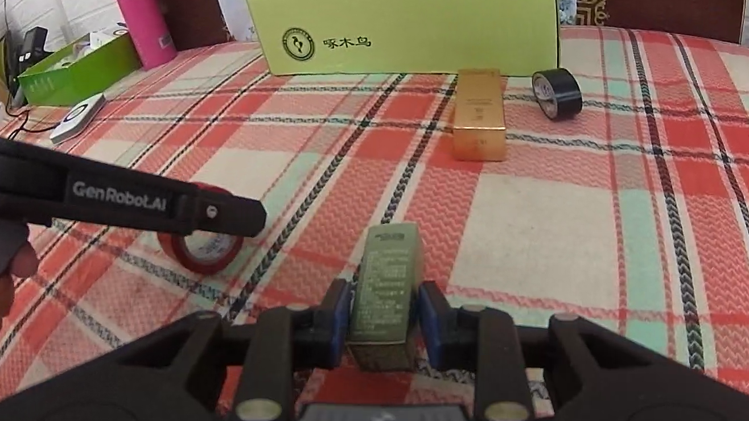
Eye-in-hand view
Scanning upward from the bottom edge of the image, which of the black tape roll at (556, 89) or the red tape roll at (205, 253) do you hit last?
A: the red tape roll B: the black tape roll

B

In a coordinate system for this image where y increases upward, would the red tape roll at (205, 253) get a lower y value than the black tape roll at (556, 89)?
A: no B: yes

B

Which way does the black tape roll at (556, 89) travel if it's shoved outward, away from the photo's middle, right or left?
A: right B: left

A

